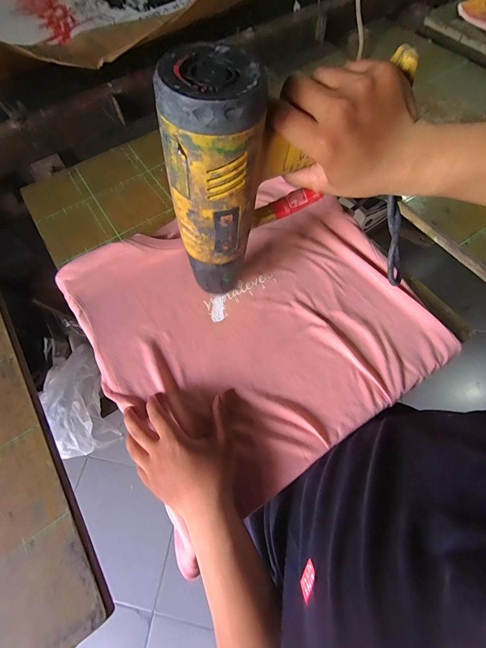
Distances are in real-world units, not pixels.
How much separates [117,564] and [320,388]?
3.594 ft

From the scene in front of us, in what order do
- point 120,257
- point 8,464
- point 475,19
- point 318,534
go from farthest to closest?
point 475,19 → point 120,257 → point 8,464 → point 318,534

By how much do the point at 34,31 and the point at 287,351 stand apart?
0.96 metres

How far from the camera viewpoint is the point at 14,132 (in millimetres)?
506

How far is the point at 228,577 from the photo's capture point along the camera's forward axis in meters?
0.25

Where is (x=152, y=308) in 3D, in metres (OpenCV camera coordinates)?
(-0.119, -0.021, 0.394)

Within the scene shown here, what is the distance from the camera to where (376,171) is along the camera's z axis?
8.71 inches

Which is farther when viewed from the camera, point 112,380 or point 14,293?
point 14,293

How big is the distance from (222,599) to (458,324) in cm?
38.0

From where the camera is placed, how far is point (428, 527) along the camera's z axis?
16.9 centimetres

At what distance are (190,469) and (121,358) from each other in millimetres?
163

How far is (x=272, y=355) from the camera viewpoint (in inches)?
14.08

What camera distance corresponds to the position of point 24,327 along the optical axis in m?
1.00

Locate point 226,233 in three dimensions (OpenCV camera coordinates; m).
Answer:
(-0.015, -0.078, 0.259)

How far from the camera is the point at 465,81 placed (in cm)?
57.0

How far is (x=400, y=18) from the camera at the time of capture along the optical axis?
0.78 meters

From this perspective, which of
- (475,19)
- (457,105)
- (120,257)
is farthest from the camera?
(475,19)

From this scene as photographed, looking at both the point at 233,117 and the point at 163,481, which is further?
the point at 163,481

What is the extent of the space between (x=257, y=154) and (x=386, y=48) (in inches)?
26.60

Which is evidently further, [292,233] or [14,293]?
[14,293]

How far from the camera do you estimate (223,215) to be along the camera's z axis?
239 mm

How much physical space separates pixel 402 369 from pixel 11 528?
0.44 metres

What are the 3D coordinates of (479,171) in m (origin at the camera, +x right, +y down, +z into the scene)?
(0.165, -0.107, 0.210)
